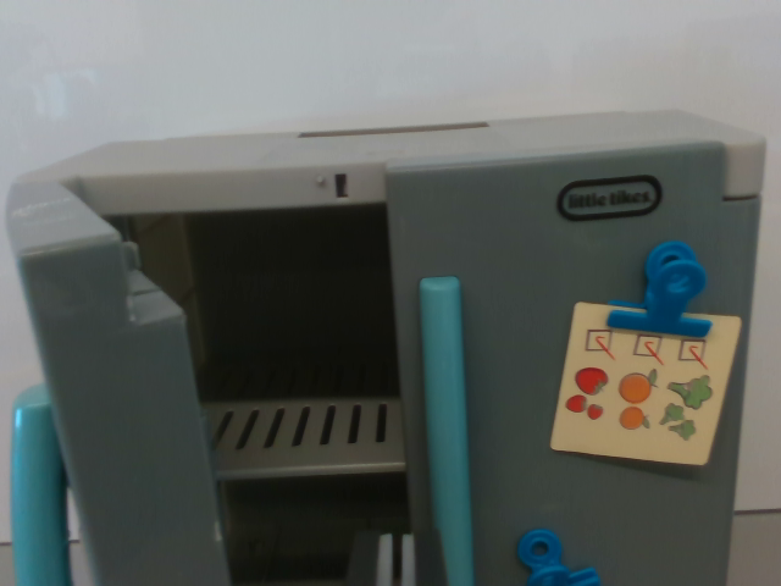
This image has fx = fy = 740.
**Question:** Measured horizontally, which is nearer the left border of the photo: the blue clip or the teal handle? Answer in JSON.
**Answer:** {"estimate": "the teal handle"}

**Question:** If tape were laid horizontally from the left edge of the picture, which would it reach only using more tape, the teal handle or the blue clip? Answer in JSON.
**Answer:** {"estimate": "the blue clip"}

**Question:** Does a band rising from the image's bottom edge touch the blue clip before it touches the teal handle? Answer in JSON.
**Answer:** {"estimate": "no"}

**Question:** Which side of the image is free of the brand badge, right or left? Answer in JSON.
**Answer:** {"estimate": "left"}

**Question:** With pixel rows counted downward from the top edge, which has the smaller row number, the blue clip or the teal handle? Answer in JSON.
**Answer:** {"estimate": "the blue clip"}

